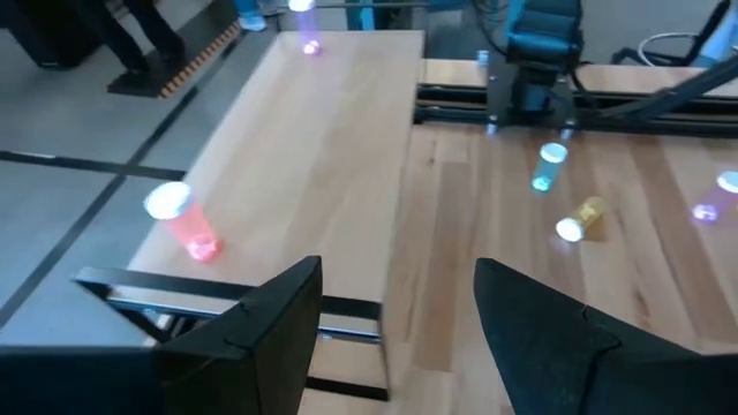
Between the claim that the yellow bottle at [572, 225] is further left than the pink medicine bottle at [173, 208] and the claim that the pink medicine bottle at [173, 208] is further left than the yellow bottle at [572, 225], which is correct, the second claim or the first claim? The second claim
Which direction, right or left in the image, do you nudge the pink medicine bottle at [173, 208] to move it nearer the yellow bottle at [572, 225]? Right
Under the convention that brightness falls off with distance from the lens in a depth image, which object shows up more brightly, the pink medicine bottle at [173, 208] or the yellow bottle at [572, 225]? The pink medicine bottle
